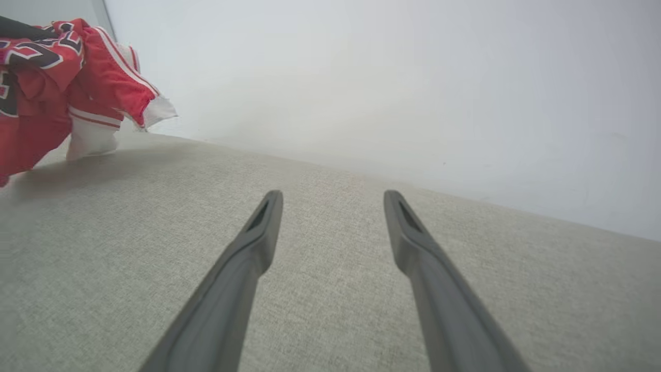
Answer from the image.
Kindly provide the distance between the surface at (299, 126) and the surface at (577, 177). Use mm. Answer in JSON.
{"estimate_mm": 531}
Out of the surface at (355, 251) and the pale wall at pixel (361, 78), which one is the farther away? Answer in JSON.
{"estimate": "pale wall at pixel (361, 78)"}
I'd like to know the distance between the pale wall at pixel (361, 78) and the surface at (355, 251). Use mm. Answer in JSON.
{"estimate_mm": 373}
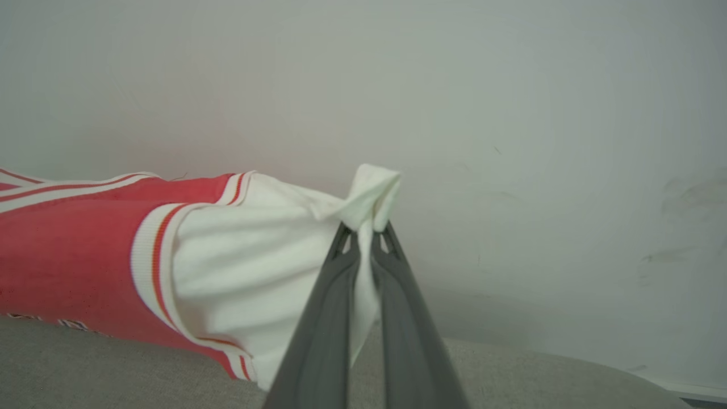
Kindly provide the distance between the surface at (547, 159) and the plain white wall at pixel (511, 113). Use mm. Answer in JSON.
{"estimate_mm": 65}
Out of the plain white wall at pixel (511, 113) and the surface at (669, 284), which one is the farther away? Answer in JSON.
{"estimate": "surface at (669, 284)"}
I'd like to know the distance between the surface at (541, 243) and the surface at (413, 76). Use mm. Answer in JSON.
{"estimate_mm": 254}
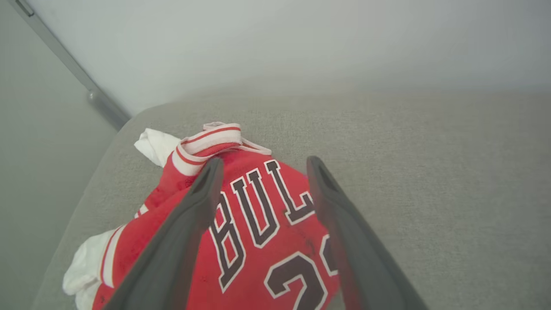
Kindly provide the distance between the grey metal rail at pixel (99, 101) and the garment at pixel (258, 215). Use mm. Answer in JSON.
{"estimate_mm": 597}
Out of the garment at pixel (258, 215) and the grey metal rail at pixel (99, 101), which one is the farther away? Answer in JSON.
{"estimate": "grey metal rail"}
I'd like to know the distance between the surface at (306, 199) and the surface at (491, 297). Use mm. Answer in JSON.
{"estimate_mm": 173}
